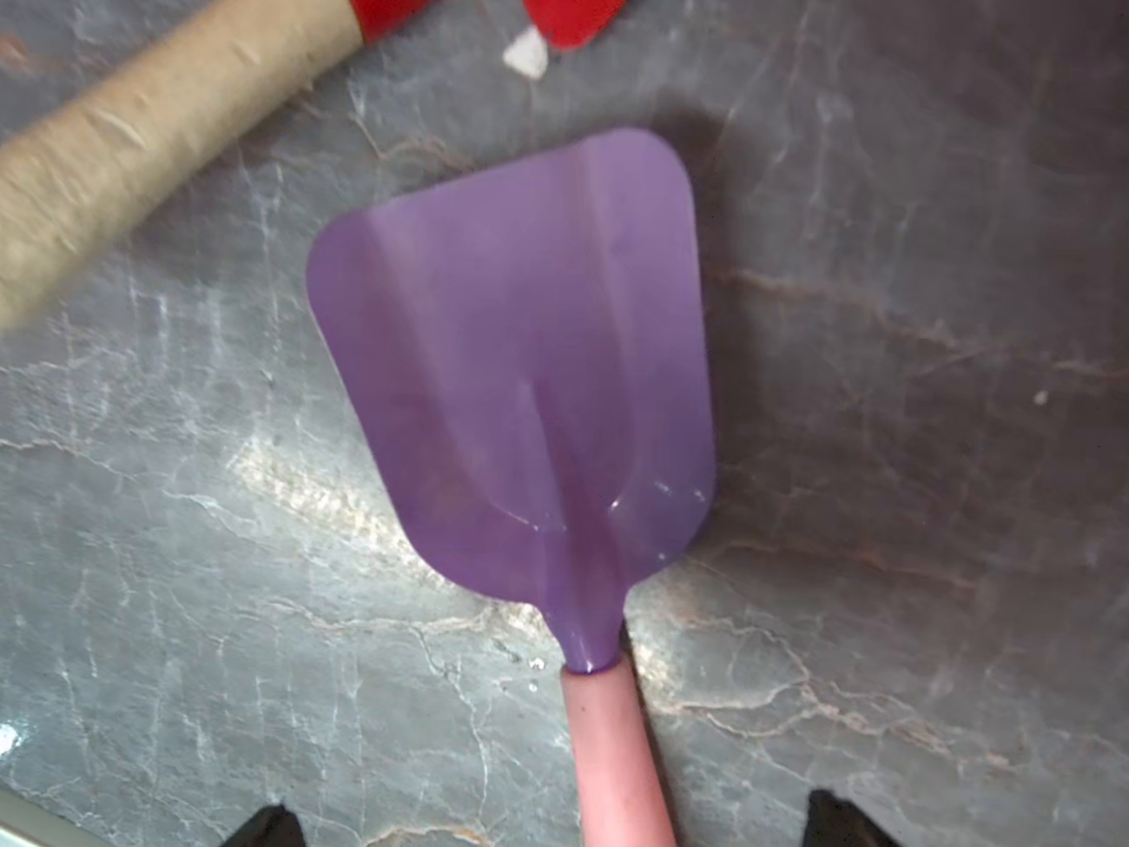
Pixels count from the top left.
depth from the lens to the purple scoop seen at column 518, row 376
approximately 12.5cm
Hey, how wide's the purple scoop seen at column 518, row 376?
approximately 7.1cm
